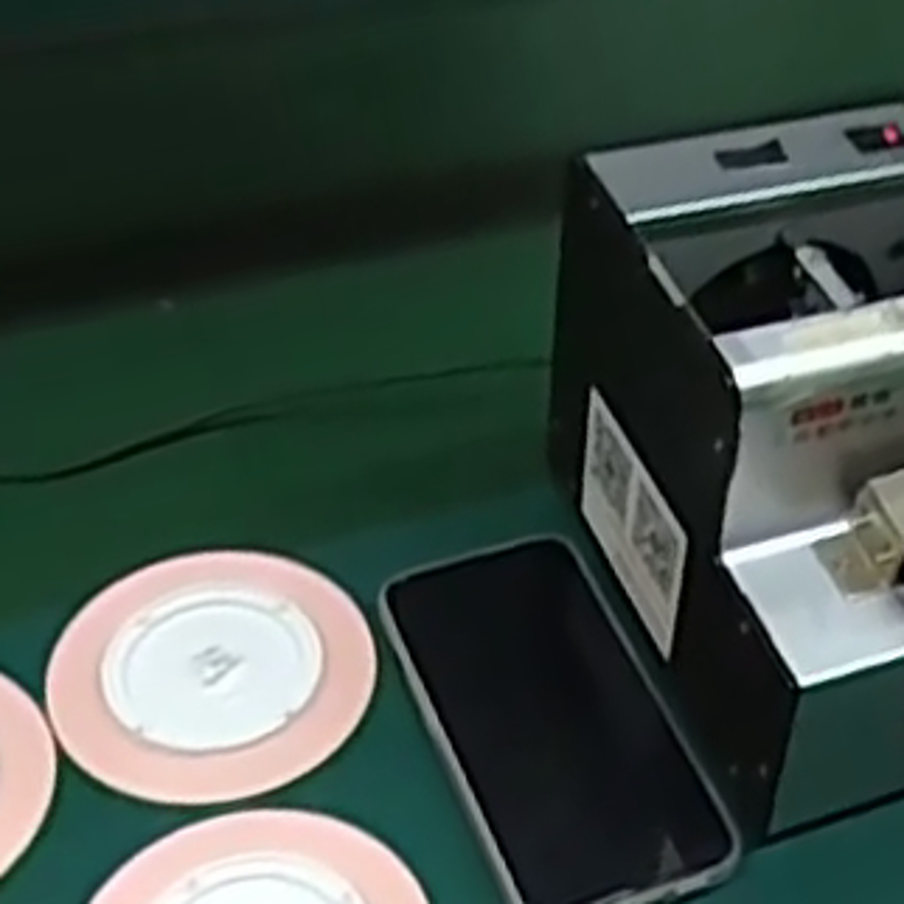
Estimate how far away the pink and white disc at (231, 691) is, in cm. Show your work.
Edges: (44, 679), (377, 679)
Real size ≈ 10.8 cm
Size in the image = 377 - 44 = 333 px
Focal length ≈ 1680 px
Depth = focal length * real size / size in the image = 1680 * 10.8 / 333 = 54.5 cm
